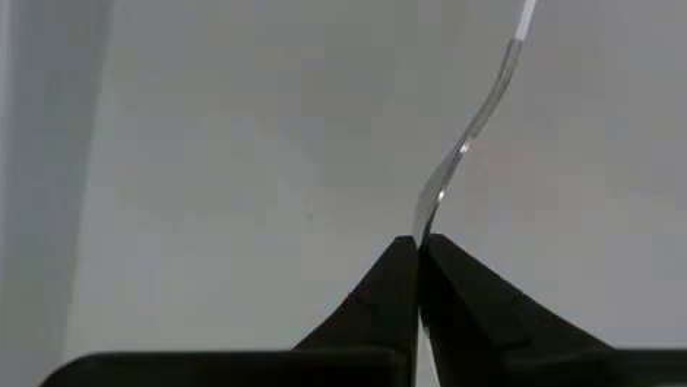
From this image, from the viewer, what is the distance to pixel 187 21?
13.7cm

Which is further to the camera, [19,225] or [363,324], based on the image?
[19,225]

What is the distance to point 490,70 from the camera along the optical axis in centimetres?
13.8

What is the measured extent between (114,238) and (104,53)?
2.41 inches

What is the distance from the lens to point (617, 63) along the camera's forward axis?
0.442 feet

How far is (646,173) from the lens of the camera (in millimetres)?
147

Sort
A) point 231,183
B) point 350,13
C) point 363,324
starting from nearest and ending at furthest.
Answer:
point 363,324 < point 350,13 < point 231,183

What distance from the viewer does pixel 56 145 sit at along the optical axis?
5.49 inches

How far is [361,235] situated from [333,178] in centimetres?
2.2

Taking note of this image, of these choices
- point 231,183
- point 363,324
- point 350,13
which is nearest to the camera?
point 363,324

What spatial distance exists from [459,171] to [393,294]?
84mm

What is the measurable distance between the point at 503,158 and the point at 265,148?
7.6cm

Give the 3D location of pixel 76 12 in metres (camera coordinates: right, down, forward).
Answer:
(-0.070, -0.048, 0.127)

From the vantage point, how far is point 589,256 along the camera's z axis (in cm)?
16.0

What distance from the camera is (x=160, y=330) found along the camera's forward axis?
177mm

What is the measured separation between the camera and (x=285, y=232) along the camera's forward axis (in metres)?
0.161

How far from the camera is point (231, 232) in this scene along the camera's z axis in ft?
0.530

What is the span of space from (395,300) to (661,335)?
0.152 m

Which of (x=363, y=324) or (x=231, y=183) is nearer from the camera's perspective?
(x=363, y=324)

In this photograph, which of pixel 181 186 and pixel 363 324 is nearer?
pixel 363 324

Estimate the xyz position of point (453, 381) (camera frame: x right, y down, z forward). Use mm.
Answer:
(19, 32, 80)

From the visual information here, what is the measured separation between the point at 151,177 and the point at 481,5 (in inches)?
4.50

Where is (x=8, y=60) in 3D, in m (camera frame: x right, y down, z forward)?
(-0.083, -0.033, 0.121)
